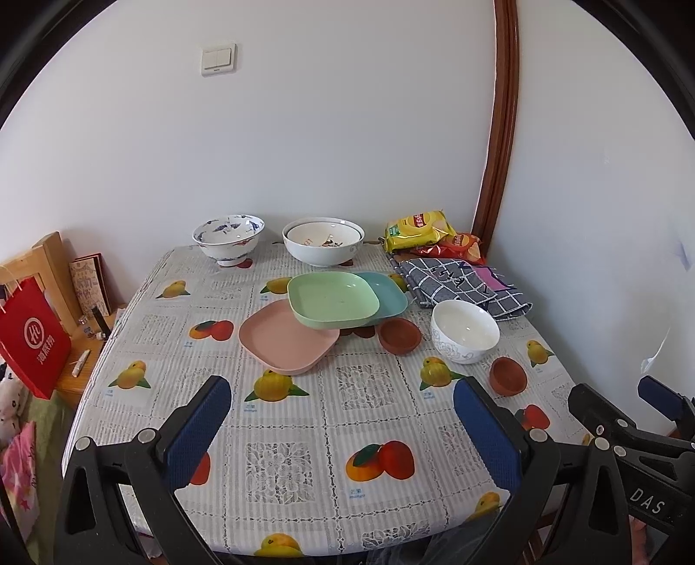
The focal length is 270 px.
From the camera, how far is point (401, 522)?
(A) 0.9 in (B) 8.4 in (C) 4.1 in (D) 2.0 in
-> (B)
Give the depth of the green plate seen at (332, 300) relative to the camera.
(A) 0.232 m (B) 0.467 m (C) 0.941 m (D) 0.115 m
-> (B)
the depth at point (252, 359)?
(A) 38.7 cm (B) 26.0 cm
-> (A)
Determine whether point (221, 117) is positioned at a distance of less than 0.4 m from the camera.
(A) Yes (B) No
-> (B)
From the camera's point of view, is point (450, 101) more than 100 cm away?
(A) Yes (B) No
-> (B)
